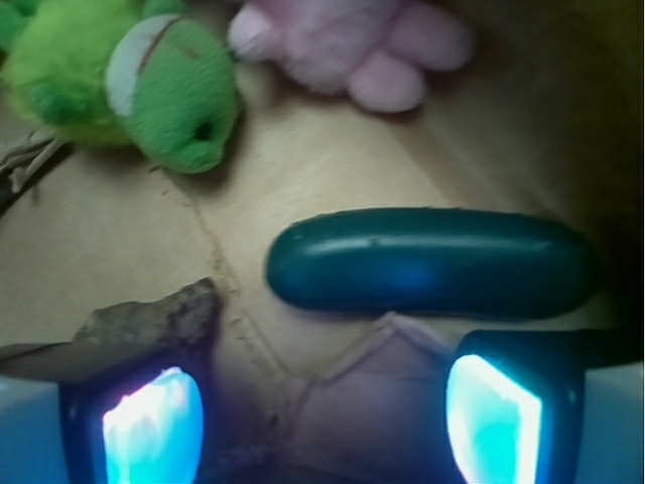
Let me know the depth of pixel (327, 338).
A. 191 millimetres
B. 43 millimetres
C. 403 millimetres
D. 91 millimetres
D
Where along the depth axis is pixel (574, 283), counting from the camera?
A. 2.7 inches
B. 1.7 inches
A
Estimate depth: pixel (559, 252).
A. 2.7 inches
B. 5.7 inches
A
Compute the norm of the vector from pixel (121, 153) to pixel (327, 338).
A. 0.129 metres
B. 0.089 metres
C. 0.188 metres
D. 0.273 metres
B
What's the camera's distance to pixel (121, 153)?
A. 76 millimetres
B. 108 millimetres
B
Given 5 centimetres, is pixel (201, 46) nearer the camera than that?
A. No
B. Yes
A
